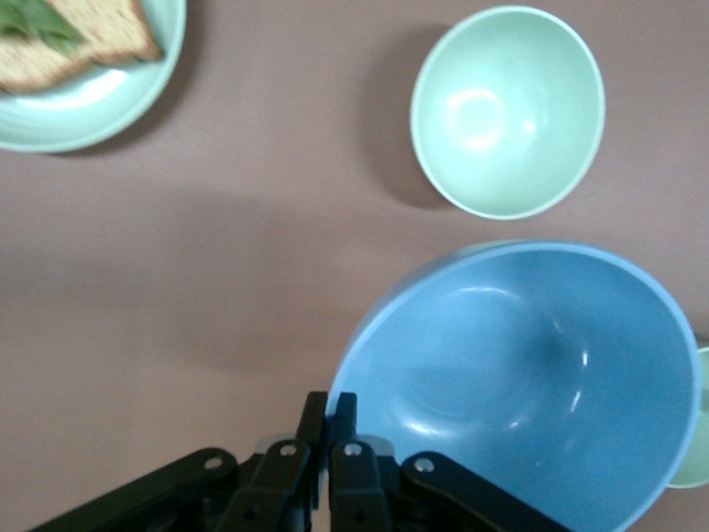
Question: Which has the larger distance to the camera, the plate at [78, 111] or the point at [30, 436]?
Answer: point at [30, 436]

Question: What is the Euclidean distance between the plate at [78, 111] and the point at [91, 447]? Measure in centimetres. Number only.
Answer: 26.2

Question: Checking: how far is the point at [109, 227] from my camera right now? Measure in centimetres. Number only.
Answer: 31.6

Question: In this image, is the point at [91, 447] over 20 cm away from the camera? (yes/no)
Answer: yes

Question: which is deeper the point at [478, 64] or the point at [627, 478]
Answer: point at [478, 64]

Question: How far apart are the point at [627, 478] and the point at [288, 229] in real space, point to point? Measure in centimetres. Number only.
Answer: 25.8

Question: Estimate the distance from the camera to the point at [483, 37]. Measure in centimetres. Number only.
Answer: 29.0

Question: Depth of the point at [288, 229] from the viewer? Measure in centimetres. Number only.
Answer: 33.4

